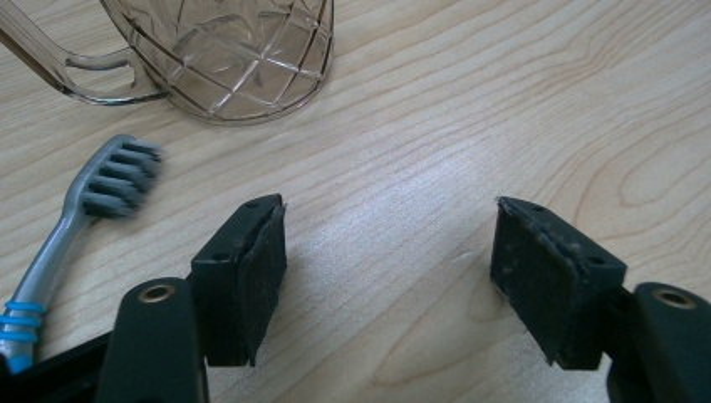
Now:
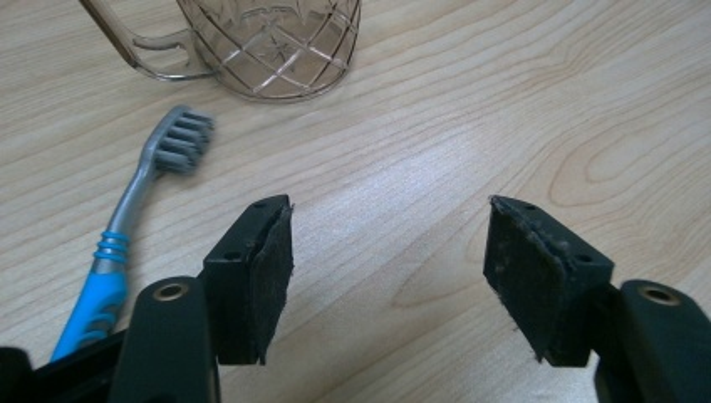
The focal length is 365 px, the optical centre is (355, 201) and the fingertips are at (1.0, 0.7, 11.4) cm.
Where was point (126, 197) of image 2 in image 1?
[41, 255]
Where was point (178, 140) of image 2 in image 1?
[113, 178]
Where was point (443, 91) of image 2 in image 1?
[439, 100]
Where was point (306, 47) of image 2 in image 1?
[263, 59]
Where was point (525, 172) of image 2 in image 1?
[543, 196]
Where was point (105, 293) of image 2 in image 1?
out of view
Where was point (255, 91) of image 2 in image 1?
[211, 112]
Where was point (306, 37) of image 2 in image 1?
[262, 48]
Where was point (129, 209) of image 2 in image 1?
[46, 268]
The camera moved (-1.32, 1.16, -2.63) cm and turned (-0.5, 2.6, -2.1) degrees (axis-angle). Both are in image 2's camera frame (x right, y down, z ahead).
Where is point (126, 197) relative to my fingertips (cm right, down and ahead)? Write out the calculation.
Match in image 1: (41, 255)
Lens distortion: small
Corrected for the turn = (41, 255) rotated by (0.5, -2.6, 2.1) degrees = (10, 242)
Disparity in x = 10 - 126 = -116 px
Pixels from centre = 10 - 355 = -345 px
Depth = (focal length * move right - pixels from centre * move ahead) / disparity = (365 * (-1.32) - (-345) * (-2.63)) / (-116) = (-481.8 - 907.35) / (-116) = -1389.15 / (-116) = 12.0 cm
Right of the camera = (x - centre x) * depth / focal length = (126 - 355) * 12.0 / 365 = -7.5 cm
Down from the camera = (y - centre y) * depth / focal length = (197 - 201) * 12.0 / 365 = -0.1 cm
Offset = (right, down, depth) - fingertips = (-7.5, -0.1, 12.0) - (1.0, 0.7, 11.4) = (-8.5, -0.8, 0.6) cm
Between the fingers? no
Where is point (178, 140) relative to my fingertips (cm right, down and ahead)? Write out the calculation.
Match in image 1: (113, 178)
Lens distortion: small
Corrected for the turn = (113, 178) rotated by (0.5, -2.6, 2.1) degrees = (89, 165)
Disparity in x = 89 - 178 = -89 px
Pixels from centre = 89 - 355 = -266 px
Depth = (focal length * move right - pixels from centre * move ahead) / disparity = (365 * (-1.32) - (-266) * (-2.63)) / (-89) = (-481.8 - 699.58) / (-89) = -1181.38 / (-89) = 13.3 cm
Right of the camera = (x - centre x) * depth / focal length = (178 - 355) * 13.3 / 365 = -6.4 cm
Down from the camera = (y - centre y) * depth / focal length = (140 - 201) * 13.3 / 365 = -2.2 cm
Offset = (right, down, depth) - fingertips = (-6.4, -2.2, 13.3) - (1.0, 0.7, 11.4) = (-7.4, -2.9, 1.9) cm
Between the fingers? no
